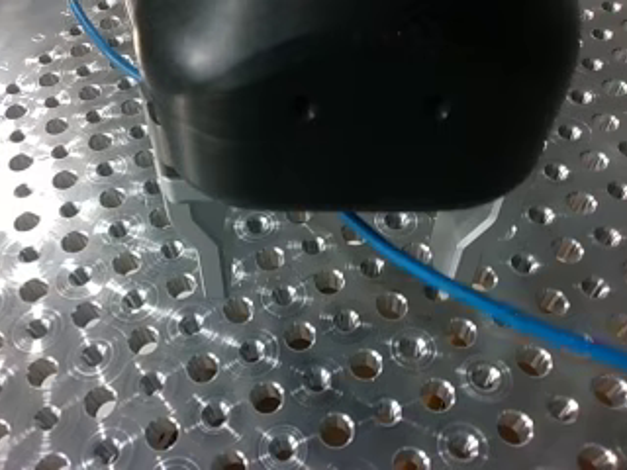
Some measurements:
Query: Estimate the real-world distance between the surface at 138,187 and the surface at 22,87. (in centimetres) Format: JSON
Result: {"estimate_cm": 8}
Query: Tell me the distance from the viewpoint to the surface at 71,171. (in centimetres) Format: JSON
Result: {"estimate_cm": 21}
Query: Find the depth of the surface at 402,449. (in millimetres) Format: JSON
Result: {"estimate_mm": 149}
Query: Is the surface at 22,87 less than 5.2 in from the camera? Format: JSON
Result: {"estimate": false}
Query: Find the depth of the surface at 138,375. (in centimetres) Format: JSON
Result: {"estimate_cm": 16}
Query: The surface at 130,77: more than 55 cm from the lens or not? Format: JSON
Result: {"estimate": false}
